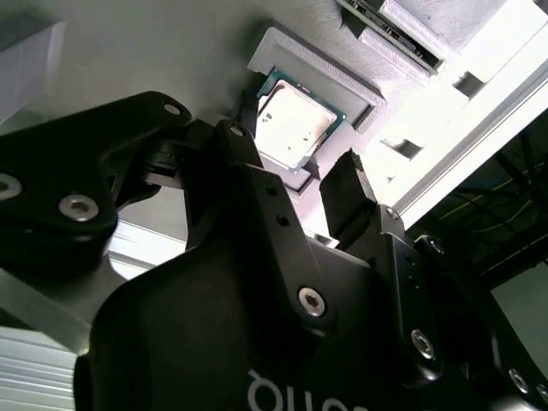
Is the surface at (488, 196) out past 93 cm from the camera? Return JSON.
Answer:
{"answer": true}
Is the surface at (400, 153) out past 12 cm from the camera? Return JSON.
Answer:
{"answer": true}
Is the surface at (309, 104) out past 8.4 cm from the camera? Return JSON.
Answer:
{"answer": true}
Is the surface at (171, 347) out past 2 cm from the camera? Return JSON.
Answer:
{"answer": true}
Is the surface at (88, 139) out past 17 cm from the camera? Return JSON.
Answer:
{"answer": false}
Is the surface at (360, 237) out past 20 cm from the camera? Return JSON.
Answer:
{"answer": false}
